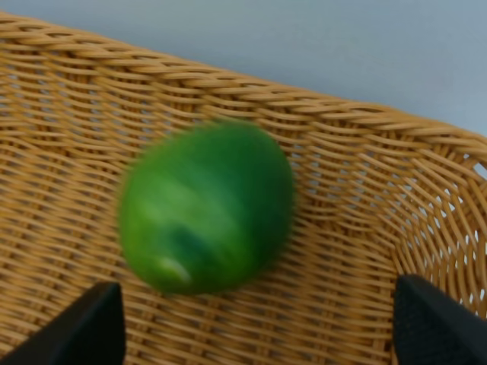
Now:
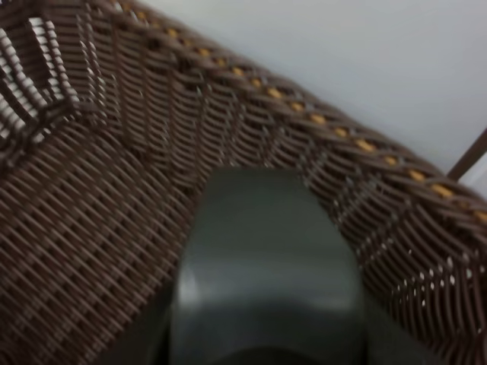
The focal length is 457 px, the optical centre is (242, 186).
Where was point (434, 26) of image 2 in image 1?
out of view
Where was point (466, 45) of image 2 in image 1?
out of view
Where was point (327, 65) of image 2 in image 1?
out of view
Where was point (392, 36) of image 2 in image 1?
out of view
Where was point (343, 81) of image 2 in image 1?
out of view
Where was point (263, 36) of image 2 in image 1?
out of view
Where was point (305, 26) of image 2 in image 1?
out of view
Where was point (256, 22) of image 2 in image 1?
out of view
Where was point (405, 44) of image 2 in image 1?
out of view
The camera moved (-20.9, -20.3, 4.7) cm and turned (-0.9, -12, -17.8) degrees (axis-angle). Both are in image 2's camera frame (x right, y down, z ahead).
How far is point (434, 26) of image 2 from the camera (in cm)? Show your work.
Match in image 1: out of view, so can't triangulate
Depth by eye ≈ 21.7 cm
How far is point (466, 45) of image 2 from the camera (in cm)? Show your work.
Match in image 1: out of view, so can't triangulate
Depth by eye ≈ 21.4 cm
